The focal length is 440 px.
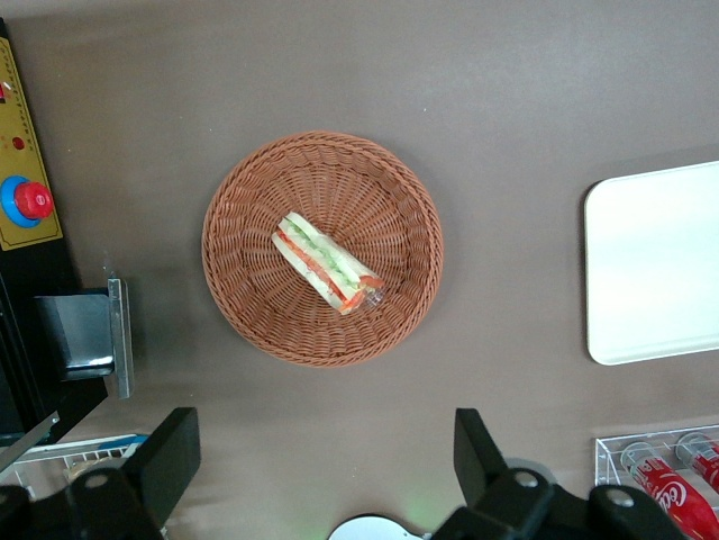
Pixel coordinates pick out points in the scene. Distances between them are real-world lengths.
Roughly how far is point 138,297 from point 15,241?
0.15 metres

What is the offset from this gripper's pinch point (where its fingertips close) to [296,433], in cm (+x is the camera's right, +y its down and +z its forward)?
(-9.0, 18.9, 50.1)

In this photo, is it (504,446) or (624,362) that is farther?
(504,446)

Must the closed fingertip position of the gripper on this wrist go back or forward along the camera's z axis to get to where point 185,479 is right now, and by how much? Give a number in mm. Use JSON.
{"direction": "back", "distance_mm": 24}

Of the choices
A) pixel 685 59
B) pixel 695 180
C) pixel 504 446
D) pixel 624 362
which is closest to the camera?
pixel 685 59

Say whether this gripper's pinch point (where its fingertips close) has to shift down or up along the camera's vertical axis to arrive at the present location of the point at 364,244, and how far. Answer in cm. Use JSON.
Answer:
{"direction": "up", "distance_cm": 9.3}

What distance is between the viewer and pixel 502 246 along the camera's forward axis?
1.917 ft

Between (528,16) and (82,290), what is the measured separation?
63.8 centimetres

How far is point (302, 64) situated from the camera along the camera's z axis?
523 mm

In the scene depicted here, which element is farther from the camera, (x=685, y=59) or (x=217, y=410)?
(x=217, y=410)

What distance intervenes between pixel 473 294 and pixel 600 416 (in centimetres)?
28.6

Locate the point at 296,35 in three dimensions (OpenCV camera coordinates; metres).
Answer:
(-0.079, -0.285, 0.514)

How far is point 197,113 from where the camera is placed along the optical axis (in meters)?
0.54

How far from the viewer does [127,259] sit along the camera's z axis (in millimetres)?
588

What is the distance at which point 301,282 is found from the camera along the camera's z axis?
0.59 meters

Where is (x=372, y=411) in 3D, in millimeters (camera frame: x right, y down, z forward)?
(15, 203, 655)

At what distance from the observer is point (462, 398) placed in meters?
0.65

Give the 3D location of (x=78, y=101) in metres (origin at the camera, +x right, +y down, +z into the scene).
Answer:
(-0.350, -0.214, 0.533)

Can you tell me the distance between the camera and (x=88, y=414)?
2.140 ft

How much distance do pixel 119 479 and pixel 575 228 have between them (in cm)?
59.4

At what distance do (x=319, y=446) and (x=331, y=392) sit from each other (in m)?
0.10

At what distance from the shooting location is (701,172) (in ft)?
1.83

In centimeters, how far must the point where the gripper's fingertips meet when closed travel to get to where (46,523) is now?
8.8

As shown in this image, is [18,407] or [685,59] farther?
[685,59]

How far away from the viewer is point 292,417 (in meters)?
0.66

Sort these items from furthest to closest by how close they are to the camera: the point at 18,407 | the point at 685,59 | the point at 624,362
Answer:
the point at 624,362, the point at 685,59, the point at 18,407

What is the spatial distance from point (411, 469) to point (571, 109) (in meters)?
0.56
